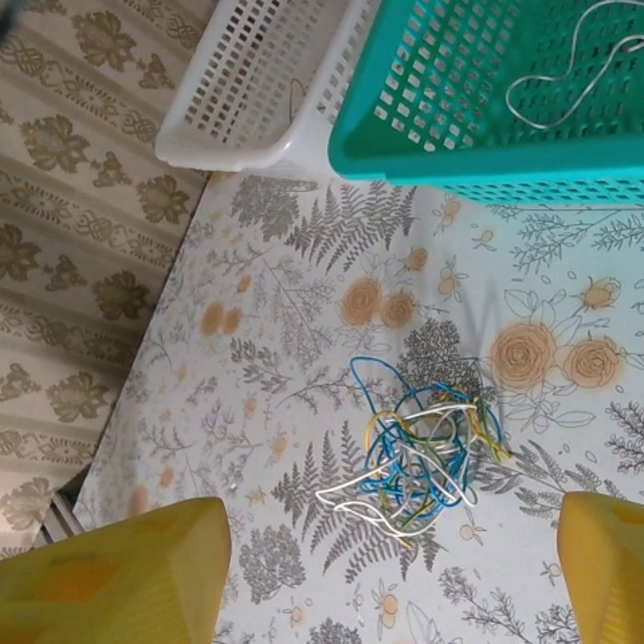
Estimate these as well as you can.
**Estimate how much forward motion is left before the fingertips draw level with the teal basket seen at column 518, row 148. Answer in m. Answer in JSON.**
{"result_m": 0.157}

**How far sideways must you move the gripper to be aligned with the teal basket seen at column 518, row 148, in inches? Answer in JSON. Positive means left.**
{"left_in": -2.1}

